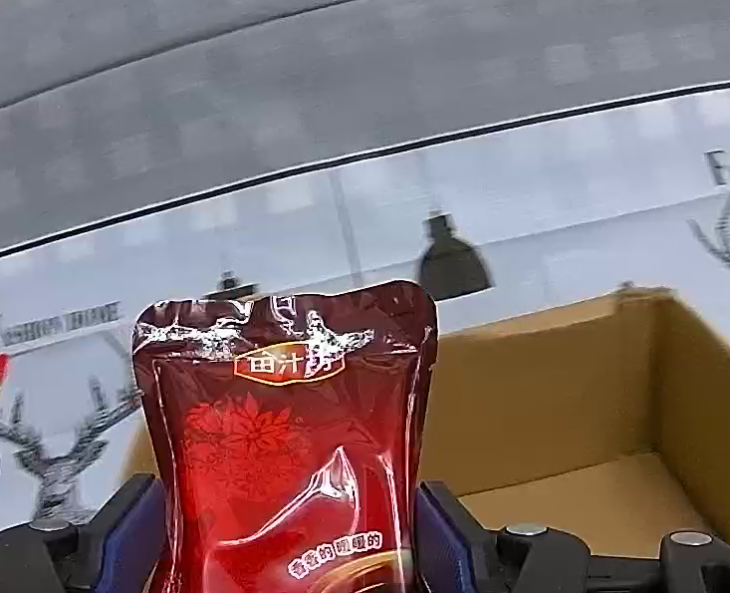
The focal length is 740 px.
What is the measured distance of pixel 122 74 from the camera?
0.570 meters

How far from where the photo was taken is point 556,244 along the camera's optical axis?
1.799 ft

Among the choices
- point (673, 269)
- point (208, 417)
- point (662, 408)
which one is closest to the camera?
point (208, 417)

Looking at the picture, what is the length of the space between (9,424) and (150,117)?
277 millimetres

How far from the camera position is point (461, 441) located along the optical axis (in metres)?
0.398

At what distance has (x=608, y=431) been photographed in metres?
0.401

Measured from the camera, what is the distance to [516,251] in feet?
1.801

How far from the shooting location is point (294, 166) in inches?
22.53

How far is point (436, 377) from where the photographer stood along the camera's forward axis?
15.06 inches

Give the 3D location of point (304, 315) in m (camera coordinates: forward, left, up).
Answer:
(0.160, 0.013, -0.004)

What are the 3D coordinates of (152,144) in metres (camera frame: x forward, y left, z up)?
(0.574, 0.170, 0.124)

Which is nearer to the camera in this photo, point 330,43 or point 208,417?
point 208,417

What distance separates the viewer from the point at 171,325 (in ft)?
0.517

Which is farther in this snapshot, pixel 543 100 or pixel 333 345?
pixel 543 100

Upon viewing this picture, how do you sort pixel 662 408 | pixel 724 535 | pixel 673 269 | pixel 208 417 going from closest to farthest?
1. pixel 208 417
2. pixel 724 535
3. pixel 662 408
4. pixel 673 269

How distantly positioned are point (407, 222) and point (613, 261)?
161mm

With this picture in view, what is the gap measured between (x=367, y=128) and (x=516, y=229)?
138 mm

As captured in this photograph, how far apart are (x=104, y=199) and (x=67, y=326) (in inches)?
4.26

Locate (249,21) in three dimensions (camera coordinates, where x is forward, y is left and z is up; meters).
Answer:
(0.564, 0.090, 0.222)

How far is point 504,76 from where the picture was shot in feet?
1.847

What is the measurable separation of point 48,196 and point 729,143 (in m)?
0.570

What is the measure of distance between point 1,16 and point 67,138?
138 mm
